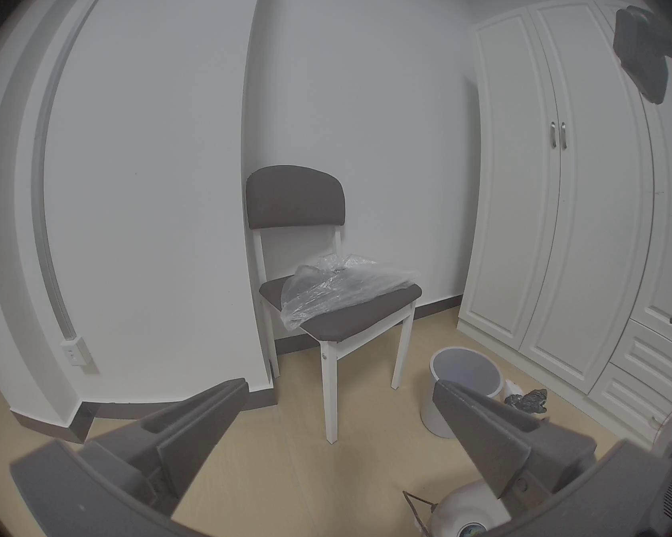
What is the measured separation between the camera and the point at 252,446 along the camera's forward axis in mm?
473

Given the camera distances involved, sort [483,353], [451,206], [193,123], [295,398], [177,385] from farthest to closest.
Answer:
[451,206] → [483,353] → [295,398] → [177,385] → [193,123]

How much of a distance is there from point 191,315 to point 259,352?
229 millimetres

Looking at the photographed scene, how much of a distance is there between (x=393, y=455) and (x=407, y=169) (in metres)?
1.158

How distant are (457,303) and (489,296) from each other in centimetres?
52.8

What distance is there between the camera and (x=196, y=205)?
1.386ft

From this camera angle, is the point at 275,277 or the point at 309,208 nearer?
the point at 309,208

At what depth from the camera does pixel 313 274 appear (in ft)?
1.854

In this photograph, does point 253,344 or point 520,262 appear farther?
point 520,262

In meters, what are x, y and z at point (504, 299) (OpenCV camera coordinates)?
(0.811, 0.137, 0.807)

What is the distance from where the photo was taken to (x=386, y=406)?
0.639 meters

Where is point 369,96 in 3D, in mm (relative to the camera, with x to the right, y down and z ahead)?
(145, -771, 759)

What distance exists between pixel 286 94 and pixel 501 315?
1.361m

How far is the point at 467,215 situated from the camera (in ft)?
3.914

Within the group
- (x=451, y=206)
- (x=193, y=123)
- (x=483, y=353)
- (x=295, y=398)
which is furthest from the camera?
(x=451, y=206)

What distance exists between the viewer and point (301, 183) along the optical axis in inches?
26.37

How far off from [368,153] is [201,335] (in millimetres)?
932

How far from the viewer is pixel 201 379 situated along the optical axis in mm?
522

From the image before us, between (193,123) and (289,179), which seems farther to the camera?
(289,179)

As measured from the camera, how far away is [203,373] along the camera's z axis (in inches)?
20.55

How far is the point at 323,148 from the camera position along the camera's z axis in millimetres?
761

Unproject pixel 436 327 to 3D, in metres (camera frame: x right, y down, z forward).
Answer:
(0.614, 0.357, 1.141)

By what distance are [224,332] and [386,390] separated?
627 mm
